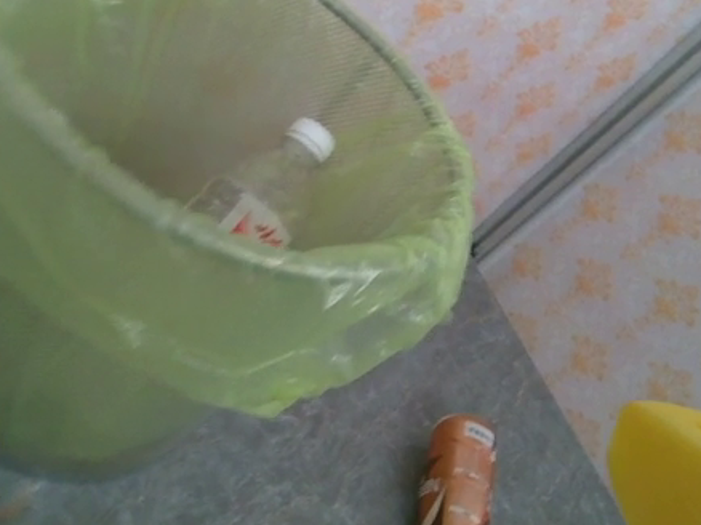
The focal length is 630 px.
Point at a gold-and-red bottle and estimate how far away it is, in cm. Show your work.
Pixel: (453, 498)
Endpoints: (419, 494), (490, 502)
Span in the image = sqrt((490 - 419)^2 + (502 - 494)^2) = 71 px
Real span ≈ 5.6 cm
Depth = focal length * real span / span in the image = 630 * 5.6 / 71 = 49.7 cm
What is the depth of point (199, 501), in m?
0.439
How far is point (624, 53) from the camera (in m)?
0.670
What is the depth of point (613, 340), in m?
0.734
